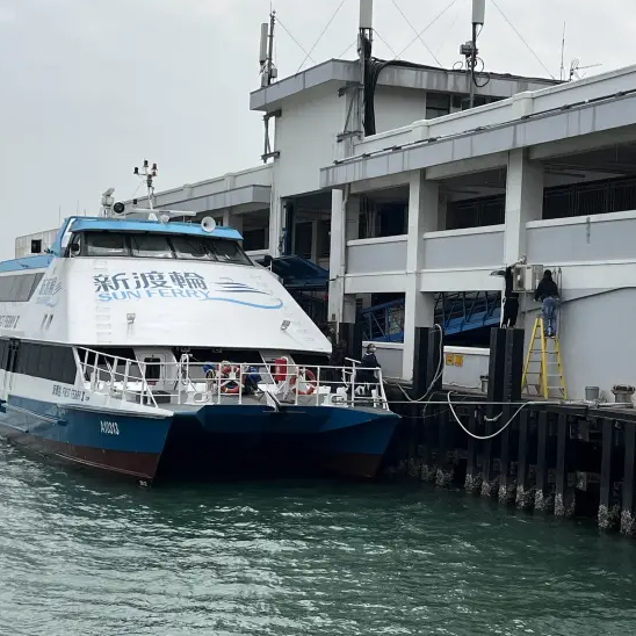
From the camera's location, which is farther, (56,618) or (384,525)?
(384,525)

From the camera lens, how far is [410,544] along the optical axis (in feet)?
48.2

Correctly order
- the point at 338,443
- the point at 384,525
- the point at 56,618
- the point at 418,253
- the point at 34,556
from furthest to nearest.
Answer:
the point at 418,253
the point at 338,443
the point at 384,525
the point at 34,556
the point at 56,618

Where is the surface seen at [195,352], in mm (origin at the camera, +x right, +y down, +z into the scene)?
(-2183, 610, 19451)

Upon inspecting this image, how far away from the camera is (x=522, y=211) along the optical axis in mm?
19887

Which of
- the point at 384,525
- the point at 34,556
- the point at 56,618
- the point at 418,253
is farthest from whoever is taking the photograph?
the point at 418,253

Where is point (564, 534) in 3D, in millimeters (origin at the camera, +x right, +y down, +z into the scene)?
(3456, 3033, 15330)

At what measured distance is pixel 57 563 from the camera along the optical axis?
13.0 metres

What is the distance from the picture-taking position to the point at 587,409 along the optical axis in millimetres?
15871

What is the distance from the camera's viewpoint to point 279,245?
3032 cm

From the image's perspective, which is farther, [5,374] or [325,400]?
[5,374]

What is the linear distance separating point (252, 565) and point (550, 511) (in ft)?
17.7

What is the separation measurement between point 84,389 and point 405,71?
13.2 metres

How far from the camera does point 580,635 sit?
1100 cm

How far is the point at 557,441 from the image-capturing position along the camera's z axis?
16282 mm

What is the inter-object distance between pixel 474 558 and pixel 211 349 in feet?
23.8

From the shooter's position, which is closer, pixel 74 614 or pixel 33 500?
pixel 74 614

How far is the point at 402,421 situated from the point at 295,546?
654 centimetres

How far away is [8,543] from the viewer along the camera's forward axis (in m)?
13.9

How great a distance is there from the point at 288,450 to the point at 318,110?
489 inches

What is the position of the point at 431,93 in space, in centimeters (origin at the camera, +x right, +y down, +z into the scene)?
(297, -590, 2884)

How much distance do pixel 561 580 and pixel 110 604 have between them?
533 cm

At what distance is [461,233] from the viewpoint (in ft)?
71.1
